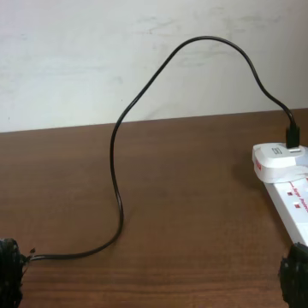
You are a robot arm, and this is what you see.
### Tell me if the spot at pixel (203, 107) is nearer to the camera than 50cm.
No.

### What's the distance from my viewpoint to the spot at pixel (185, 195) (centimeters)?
Close to 38.6cm.

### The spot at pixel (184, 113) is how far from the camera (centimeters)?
Its depth is about 61.8cm.

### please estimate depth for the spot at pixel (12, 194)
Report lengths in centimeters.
42.6cm, roughly.

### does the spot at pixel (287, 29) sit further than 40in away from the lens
No.

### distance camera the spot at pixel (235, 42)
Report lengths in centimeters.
That's 54.3cm.

